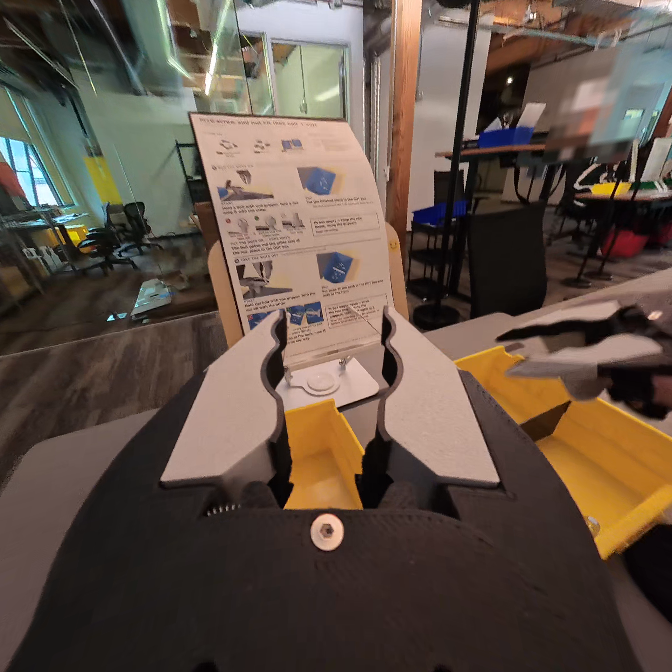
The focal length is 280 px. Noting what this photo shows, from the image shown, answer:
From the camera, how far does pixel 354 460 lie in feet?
1.281

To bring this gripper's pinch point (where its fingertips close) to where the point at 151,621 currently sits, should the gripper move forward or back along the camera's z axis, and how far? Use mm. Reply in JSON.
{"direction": "back", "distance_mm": 112}

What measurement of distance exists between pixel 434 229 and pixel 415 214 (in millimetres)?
297

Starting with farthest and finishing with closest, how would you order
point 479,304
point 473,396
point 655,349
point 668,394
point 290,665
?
1. point 479,304
2. point 668,394
3. point 655,349
4. point 473,396
5. point 290,665

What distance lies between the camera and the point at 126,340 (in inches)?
93.48

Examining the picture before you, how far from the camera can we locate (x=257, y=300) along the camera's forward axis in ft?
1.486

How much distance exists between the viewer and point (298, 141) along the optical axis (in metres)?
0.491

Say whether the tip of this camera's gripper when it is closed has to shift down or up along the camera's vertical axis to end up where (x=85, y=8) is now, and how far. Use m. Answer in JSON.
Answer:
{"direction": "up", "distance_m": 4.105}

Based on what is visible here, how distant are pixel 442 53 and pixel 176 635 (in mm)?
6259

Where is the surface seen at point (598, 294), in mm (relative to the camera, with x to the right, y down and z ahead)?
(1016, -162, 1092)

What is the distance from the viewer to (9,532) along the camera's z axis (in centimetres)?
39.3

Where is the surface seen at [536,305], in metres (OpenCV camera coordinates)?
(0.859, -0.131, 1.209)

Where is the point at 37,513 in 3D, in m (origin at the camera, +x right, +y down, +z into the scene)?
(-0.439, 0.261, 0.414)

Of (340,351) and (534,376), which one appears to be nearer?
(534,376)

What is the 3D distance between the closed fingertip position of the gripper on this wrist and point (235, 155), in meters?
0.431

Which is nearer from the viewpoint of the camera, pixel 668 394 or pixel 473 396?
pixel 473 396

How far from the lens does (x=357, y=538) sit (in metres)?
0.049

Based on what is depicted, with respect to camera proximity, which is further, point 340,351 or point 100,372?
point 100,372

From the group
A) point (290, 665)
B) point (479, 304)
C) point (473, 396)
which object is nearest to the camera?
point (290, 665)

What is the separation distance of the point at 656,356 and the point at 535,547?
0.826 ft

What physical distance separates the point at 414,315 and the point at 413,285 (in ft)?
1.953

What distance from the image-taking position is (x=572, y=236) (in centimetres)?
415.0

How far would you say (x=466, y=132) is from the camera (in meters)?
4.959

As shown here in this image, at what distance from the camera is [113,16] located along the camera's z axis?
338.9 centimetres

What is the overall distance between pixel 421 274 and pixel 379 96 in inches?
110.54

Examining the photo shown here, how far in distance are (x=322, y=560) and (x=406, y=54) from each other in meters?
3.414

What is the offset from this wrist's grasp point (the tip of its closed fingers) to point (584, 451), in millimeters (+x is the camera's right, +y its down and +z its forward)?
(405, 203, 306)
